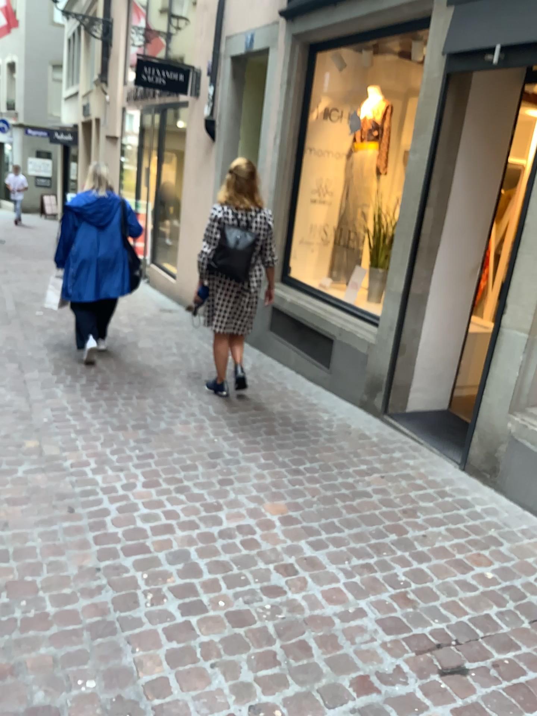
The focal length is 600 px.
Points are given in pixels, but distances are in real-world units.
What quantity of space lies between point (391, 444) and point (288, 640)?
1827mm

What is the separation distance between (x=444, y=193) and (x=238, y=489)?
2165 mm

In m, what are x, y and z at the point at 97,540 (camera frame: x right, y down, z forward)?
(-0.69, 0.77, 2.45)

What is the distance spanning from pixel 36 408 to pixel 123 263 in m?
1.53

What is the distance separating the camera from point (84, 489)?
2.85m

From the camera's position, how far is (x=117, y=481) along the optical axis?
2955 mm

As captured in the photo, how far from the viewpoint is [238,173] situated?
3.97 m

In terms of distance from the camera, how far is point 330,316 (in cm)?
465

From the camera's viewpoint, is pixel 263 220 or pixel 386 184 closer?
pixel 263 220

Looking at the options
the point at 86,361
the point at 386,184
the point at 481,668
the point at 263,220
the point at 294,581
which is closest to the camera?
the point at 481,668

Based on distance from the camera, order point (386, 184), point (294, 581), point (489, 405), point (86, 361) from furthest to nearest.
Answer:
point (86, 361) → point (386, 184) → point (489, 405) → point (294, 581)

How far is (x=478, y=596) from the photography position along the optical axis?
7.49 feet

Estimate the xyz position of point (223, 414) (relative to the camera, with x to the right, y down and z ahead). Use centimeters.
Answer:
(-29, 42, 394)

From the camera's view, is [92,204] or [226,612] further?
[92,204]

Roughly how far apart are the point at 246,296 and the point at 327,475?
4.74ft

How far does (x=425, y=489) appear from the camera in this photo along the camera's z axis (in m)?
3.09

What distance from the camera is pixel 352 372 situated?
4.33 meters

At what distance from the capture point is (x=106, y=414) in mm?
3809

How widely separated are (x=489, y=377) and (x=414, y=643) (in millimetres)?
1585

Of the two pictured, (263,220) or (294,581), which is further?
(263,220)

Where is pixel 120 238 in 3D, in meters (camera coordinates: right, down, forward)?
(-1.17, -0.90, 4.80)

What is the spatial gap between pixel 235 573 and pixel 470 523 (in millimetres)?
1171

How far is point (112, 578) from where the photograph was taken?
2211mm
